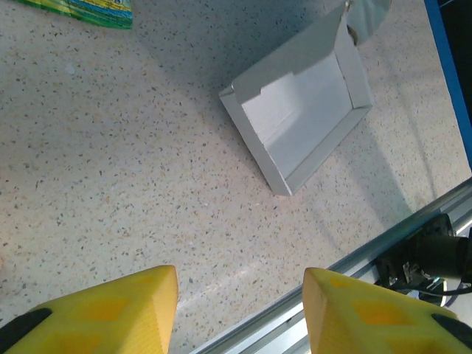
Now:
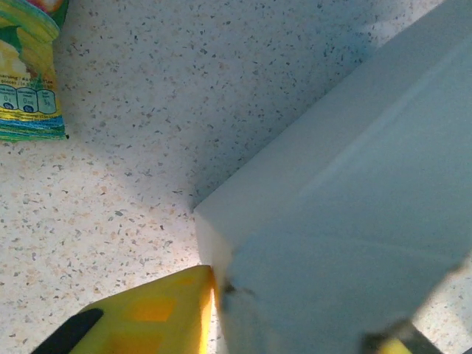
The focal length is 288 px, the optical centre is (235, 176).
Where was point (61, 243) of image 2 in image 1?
[116, 100]
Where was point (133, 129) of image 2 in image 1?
[164, 40]
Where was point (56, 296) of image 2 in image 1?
[110, 134]
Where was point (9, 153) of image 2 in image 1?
[88, 37]
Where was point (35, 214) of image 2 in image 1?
[101, 78]
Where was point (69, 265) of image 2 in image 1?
[120, 115]
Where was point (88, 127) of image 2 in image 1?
[137, 33]
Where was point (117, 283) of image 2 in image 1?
[150, 134]
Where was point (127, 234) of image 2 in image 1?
[158, 103]
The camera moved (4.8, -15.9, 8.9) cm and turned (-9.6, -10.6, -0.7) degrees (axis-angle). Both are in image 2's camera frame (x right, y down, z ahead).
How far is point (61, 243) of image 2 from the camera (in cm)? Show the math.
Same point in image 1: (116, 100)
Lens distortion: small
Corrected for the turn = (116, 100) rotated by (9.6, 10.6, 0.7) degrees = (171, 50)
Parallax in y = 50 - 243 = -193 px
Pixels from centre = 50 - 176 = -126 px
Depth = (focal length * move down - pixels from centre * move ahead) / parallax = (288 * (-15.9) - (-126) * 8.9) / (-193) = (-4579.2 - (-1121.4)) / (-193) = -3457.8 / (-193) = 17.9 cm
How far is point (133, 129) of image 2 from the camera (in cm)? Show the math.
Same point in image 1: (164, 40)
Lens distortion: small
Corrected for the turn = (164, 40) rotated by (9.6, 10.6, 0.7) degrees = (217, -20)
Parallax in y = -20 - 129 = -149 px
Pixels from centre = -20 - 176 = -196 px
Depth = (focal length * move down - pixels from centre * move ahead) / parallax = (288 * (-15.9) - (-196) * 8.9) / (-149) = (-4579.2 - (-1744.4)) / (-149) = -2834.8 / (-149) = 19.0 cm
